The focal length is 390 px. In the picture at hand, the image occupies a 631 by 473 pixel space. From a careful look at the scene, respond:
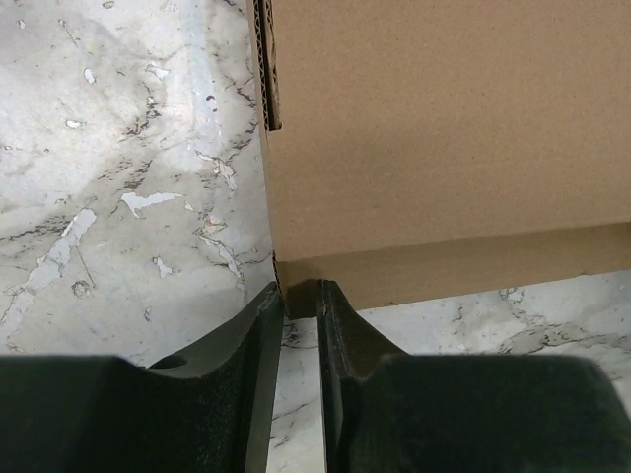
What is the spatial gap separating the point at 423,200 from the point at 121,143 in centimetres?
10.6

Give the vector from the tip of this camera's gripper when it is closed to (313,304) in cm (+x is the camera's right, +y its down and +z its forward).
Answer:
(0.5, 0.6, 0.4)

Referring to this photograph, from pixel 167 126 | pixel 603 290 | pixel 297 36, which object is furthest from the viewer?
pixel 603 290

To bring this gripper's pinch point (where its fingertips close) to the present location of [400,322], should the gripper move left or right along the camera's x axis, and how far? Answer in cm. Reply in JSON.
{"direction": "right", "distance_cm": 4.3}

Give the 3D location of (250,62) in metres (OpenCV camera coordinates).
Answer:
(-0.024, -0.064, 0.138)

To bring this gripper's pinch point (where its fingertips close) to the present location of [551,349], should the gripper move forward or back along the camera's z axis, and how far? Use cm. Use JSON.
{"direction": "forward", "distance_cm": 3.7}

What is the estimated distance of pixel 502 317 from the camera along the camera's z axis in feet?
0.58

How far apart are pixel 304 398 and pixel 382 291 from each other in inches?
2.30

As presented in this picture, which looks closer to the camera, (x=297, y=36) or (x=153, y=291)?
(x=297, y=36)

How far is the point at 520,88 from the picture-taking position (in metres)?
0.12

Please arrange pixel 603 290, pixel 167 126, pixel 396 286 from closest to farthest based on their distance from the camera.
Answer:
pixel 167 126, pixel 396 286, pixel 603 290

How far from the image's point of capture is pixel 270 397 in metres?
0.11

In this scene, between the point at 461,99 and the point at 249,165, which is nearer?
the point at 461,99

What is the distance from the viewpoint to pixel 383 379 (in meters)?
0.03

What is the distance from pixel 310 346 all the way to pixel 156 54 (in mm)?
124

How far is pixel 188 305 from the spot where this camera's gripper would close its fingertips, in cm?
4.4

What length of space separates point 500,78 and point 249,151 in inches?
3.47

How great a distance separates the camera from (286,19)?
107 mm

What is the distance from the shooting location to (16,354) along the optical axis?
14.1cm

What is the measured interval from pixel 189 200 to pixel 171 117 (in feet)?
0.10

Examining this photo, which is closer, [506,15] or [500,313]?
[506,15]

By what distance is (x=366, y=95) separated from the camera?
0.381 feet

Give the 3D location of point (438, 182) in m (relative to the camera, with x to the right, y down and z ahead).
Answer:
(0.039, -0.019, 0.125)

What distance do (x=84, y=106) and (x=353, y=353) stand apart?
0.12 m

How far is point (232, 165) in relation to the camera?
143 millimetres

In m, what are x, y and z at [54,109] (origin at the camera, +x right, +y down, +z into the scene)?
(-0.089, -0.045, 0.129)

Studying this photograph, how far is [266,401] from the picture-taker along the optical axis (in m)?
0.10
